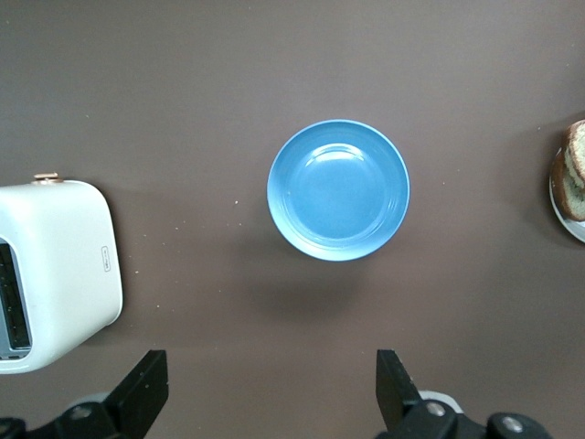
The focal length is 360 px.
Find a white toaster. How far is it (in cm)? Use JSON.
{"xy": [59, 267], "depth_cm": 42.7}
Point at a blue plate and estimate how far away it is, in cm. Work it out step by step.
Pixel: (340, 187)
Edges: (267, 190), (409, 190)
Size in the image = 409 − 267 = 142 px
Physical size ≈ 19.7 cm
Distance = focal length × physical size ÷ size in the image = 360 × 19.7 ÷ 142 = 49.9 cm
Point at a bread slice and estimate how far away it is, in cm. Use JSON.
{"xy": [569, 197], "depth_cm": 45.7}
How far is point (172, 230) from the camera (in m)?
0.55
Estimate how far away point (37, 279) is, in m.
0.40
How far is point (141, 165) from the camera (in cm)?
53.5
